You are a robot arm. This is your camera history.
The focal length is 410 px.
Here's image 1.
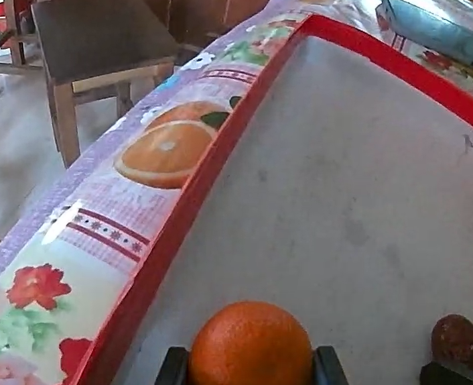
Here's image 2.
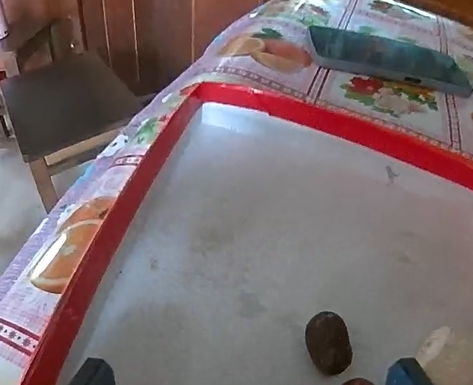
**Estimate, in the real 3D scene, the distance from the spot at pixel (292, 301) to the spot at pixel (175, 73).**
1.362 meters

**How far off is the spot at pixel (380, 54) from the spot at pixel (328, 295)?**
0.275 meters

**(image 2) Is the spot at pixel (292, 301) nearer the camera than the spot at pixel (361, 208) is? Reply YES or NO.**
YES

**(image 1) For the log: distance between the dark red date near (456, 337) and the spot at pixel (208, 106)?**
0.155 meters

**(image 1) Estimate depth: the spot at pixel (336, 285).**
0.153 meters

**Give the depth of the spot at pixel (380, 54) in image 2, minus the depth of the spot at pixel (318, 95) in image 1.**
0.139 meters

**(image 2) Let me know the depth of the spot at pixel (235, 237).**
0.202 meters

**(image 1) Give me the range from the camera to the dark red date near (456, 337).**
0.133 meters

